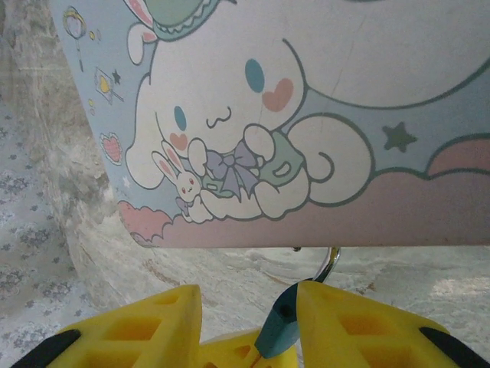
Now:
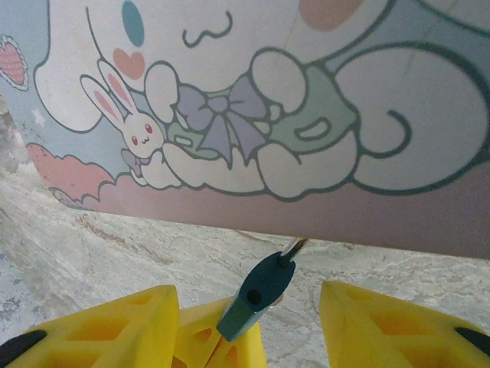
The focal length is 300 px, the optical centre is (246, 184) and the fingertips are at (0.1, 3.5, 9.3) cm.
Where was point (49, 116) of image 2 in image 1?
[133, 180]
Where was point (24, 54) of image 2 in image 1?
[121, 142]
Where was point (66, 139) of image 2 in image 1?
[142, 195]
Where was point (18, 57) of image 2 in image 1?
[117, 145]
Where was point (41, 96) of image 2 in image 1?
[129, 168]
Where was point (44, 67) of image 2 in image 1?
[131, 149]
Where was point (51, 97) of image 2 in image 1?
[134, 168]
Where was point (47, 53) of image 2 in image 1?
[133, 140]
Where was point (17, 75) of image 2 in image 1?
[115, 156]
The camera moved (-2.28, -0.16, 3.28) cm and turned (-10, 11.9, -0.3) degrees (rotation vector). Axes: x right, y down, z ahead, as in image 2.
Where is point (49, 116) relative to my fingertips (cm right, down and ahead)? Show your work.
In image 1: (133, 180)
Lens distortion: too large to triangulate
Depth ≈ 8.7 cm
Right of the camera = (x − centre x) × depth / focal length = (49 − 246) × 8.7 / 300 = -5.7 cm
Down from the camera = (y − centre y) × depth / focal length = (116 − 184) × 8.7 / 300 = -2.0 cm
Offset = (right, down, depth) − fingertips = (-5.7, -2.0, 8.7) − (0.1, 3.5, 9.3) = (-5.8, -5.5, -0.6) cm
Between the fingers? no
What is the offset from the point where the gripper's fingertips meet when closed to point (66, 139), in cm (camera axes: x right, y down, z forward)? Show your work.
In image 1: (142, 195)
Lens distortion: small
Without the rotation = (142, 195) rotated by (10, -11.9, 0.3) degrees = (64, 140)
Shift in x = 64 − 66 = -2 px, too small to triangulate
Depth ≈ 8.9 cm
Right of the camera = (x − centre x) × depth / focal length = (66 − 246) × 8.9 / 300 = -5.3 cm
Down from the camera = (y − centre y) × depth / focal length = (139 − 184) × 8.9 / 300 = -1.3 cm
Offset = (right, down, depth) − fingertips = (-5.3, -1.3, 8.9) − (0.1, 3.5, 9.3) = (-5.4, -4.8, -0.4) cm
Between the fingers? no
